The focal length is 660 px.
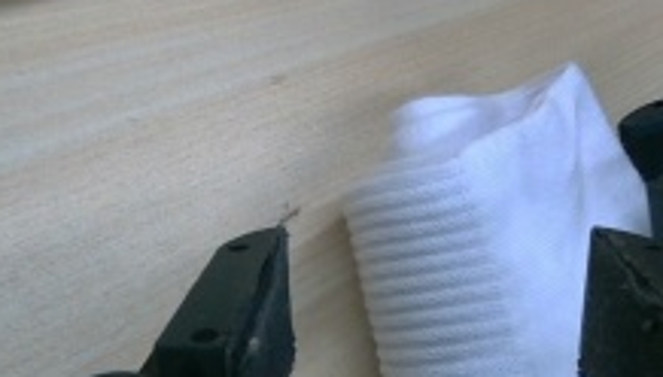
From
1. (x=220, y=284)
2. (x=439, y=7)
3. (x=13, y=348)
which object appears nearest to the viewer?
(x=220, y=284)

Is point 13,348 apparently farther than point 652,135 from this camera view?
No

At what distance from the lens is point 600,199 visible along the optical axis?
0.140 meters

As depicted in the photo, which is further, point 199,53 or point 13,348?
point 199,53

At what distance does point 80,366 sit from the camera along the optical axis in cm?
12.1

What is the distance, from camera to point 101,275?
0.129m

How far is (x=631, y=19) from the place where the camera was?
10.06 inches

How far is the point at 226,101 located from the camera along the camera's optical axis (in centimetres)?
15.8

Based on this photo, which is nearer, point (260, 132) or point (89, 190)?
point (89, 190)

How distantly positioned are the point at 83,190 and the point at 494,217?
0.081 metres

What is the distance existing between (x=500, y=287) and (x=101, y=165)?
8.3 centimetres

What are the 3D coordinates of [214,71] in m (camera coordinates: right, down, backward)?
(-0.027, -0.027, -0.160)

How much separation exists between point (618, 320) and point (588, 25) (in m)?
0.187

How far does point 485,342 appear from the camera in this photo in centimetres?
12.2

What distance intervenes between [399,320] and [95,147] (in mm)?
71

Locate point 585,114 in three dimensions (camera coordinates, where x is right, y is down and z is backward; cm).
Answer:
(5.6, -1.6, -14.3)

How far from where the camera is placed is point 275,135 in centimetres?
16.0

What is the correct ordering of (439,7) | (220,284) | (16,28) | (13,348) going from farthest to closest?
(439,7)
(16,28)
(13,348)
(220,284)

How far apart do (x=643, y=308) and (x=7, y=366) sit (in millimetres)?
103

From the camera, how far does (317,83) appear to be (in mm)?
173

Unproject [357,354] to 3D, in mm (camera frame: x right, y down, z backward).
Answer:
(6, 37, -145)

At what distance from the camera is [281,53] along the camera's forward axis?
171mm
